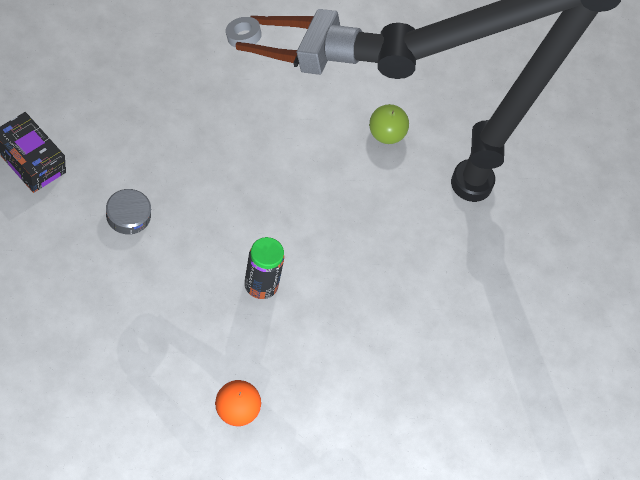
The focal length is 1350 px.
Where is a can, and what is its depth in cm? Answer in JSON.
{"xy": [128, 211], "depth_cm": 254.9}
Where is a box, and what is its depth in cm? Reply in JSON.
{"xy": [30, 152], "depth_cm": 255.3}
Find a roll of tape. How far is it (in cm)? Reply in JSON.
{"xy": [243, 25], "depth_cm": 238.2}
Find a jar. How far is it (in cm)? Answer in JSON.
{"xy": [264, 268], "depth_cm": 242.7}
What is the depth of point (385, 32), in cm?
227.6
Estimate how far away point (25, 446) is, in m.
2.336
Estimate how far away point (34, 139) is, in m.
2.568
